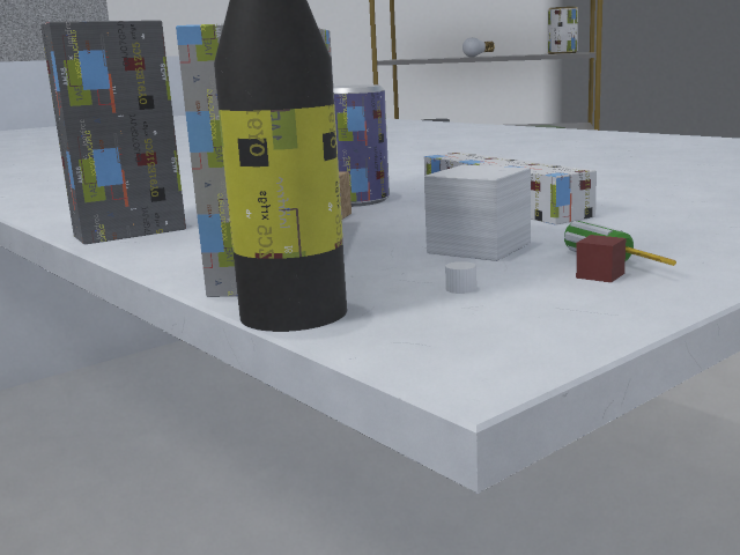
Determine whether the block seen at (600, 258) is positioned at a distance of less than 0.71 m from the camera.
A) Yes B) No
Answer:
A
Determine whether the cap seen at (460, 278) is positioned at a distance of less than 0.2 m from the camera.
A) No B) Yes
Answer:
A
Determine whether the box seen at (115, 127) is positioned at a distance of less than 2 m from the camera.
A) No B) Yes
Answer:
B
Determine whether the cube seen at (478, 211) is positioned at a distance of less than 0.9 m from the camera.
A) Yes B) No
Answer:
A
